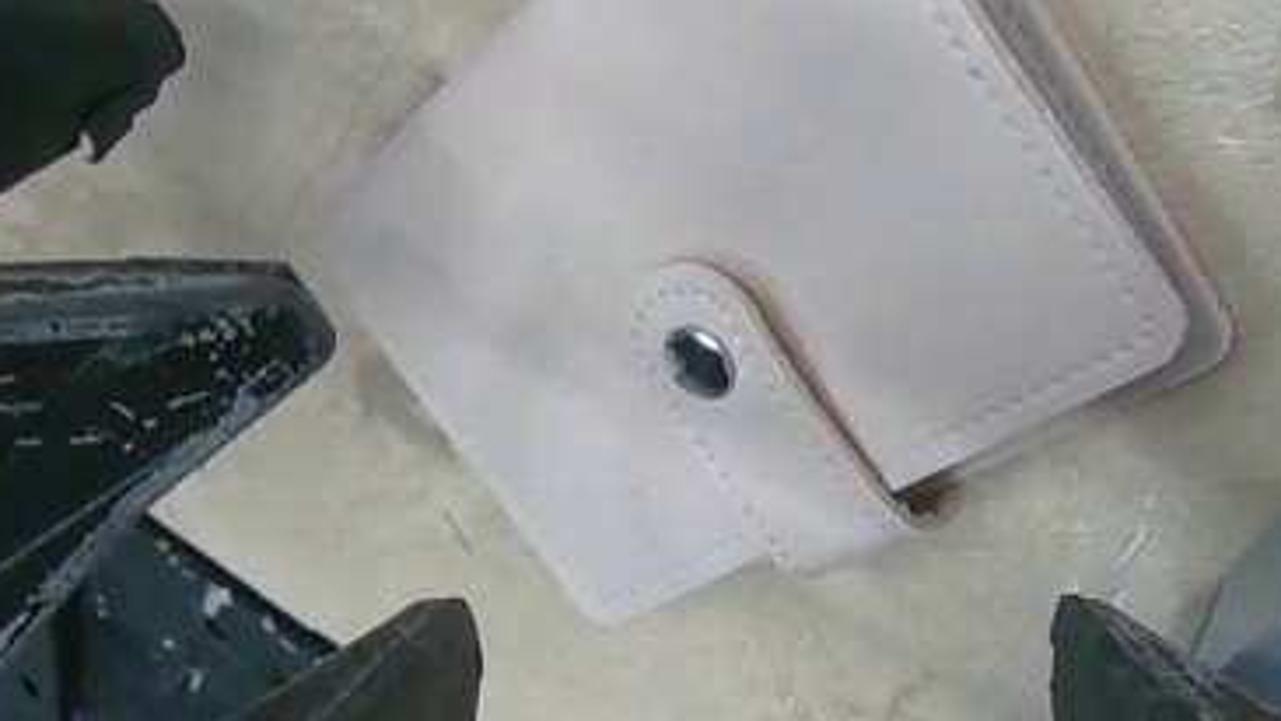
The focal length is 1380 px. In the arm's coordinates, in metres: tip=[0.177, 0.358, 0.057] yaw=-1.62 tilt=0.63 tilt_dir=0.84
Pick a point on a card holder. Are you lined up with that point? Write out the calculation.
Card holder: at (778, 218)
Going straight down, the gripper lands at: (863, 523)
Gap right in the picture: about -0.011 m
Gap up in the picture: about 0.038 m
Picture right, in the arm's axes = (cos(yaw), sin(yaw)) = (cos(-1.62), sin(-1.62)) = (-0.049, -0.999)
Picture up, in the arm's axes = (-sin(yaw), cos(yaw)) = (0.999, -0.049)
Move = gap right * picture right + gap up * picture up = -0.011 * (-0.049, -0.999) + 0.038 * (0.999, -0.049) = (0.039, 0.009) m
New position = tip + move = (0.177, 0.358) + (0.039, 0.009) = (0.216, 0.367) m
Length of the move = sqrt(0.039^2 + 0.009^2) = 0.040 m
Lined up (within 0.02 m)? 0.040 >= 0.02, so no
